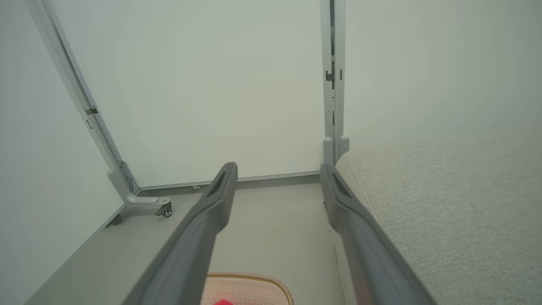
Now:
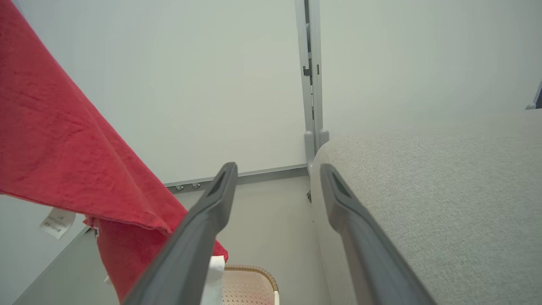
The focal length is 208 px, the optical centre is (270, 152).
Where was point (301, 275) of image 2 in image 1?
[315, 288]
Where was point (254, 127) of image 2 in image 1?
[272, 131]
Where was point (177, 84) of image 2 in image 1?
[198, 86]
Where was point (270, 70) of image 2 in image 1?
[291, 73]
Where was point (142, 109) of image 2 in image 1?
[163, 110]
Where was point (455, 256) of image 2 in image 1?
[496, 289]
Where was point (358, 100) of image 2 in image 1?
[382, 107]
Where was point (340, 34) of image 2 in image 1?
[365, 39]
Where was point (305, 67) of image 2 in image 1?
[328, 71]
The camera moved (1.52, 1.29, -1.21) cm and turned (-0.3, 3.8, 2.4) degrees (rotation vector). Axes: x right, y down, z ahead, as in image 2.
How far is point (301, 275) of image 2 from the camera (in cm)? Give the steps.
Match in image 1: (315, 288)
Lens distortion: small
Without the rotation = (315, 288) rotated by (0.3, -3.8, -2.4) degrees = (306, 283)
Parallax in y = 283 - 275 = 8 px, too small to triangulate
Depth by eye ≈ 58.7 cm
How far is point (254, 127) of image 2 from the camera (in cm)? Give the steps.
Match in image 1: (272, 131)
Lens distortion: small
Without the rotation = (272, 131) rotated by (0.3, -3.8, -2.4) degrees = (257, 130)
Parallax in x = 257 - 254 = 3 px, too small to triangulate
Depth by eye ≈ 89.2 cm
